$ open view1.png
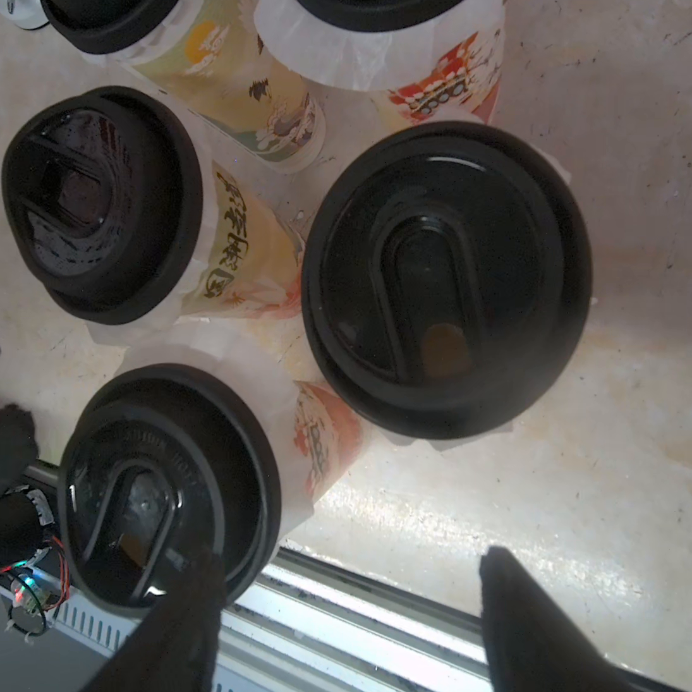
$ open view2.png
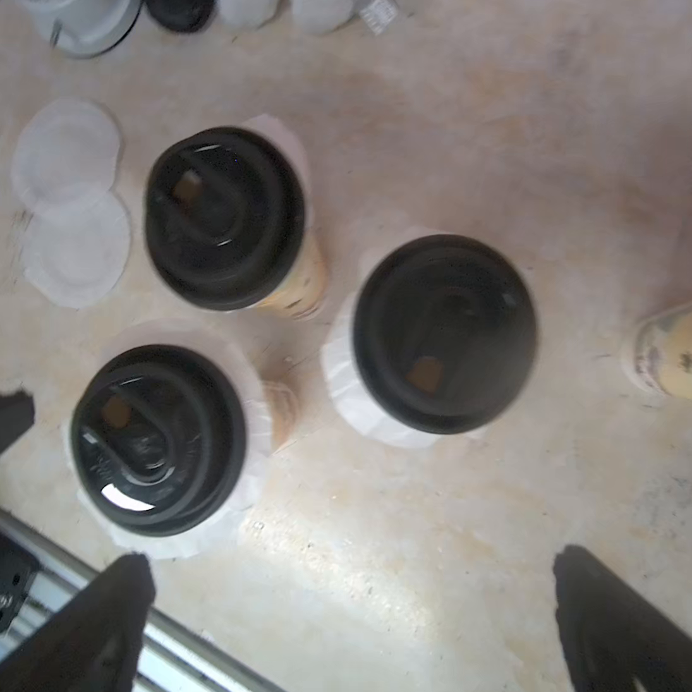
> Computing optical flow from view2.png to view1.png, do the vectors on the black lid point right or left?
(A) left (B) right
A
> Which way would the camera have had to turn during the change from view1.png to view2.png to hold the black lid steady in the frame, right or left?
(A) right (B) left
A
